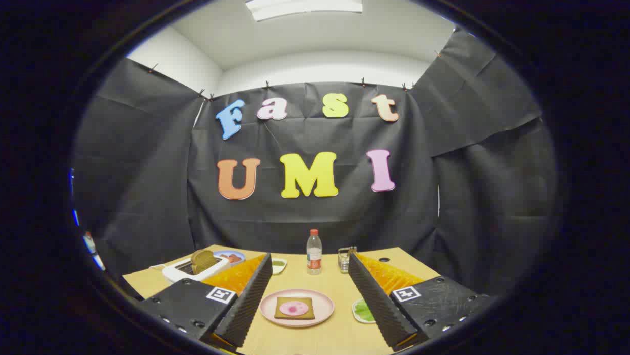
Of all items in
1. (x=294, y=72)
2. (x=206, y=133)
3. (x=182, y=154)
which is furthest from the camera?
(x=294, y=72)

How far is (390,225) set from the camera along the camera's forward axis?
936mm

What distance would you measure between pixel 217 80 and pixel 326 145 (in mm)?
1544

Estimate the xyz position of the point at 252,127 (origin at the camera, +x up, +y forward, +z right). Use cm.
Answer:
(41.6, 106.4, -44.2)

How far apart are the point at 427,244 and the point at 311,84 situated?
1602 mm

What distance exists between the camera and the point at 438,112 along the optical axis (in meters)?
0.765

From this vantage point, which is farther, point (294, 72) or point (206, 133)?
point (294, 72)

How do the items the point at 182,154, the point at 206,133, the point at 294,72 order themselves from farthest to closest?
the point at 294,72, the point at 206,133, the point at 182,154

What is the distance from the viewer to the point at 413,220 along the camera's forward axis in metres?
0.898

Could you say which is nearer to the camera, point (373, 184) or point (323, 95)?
point (373, 184)

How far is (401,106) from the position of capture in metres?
1.009

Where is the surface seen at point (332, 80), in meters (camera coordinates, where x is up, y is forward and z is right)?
(0.926, 1.121, 0.145)

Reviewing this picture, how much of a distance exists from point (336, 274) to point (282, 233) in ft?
1.587

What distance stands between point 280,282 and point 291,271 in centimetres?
11.6

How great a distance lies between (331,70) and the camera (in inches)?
45.33

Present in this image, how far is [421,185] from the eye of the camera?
2.962 ft

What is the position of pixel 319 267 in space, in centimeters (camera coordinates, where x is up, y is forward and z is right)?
(-40.7, 56.0, 1.6)

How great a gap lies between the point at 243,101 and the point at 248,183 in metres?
0.784

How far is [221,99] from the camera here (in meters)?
1.112

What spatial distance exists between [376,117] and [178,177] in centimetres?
148.1

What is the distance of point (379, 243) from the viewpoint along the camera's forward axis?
3.021ft

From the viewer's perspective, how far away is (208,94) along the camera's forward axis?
1.155m

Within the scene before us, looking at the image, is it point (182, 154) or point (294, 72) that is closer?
point (182, 154)
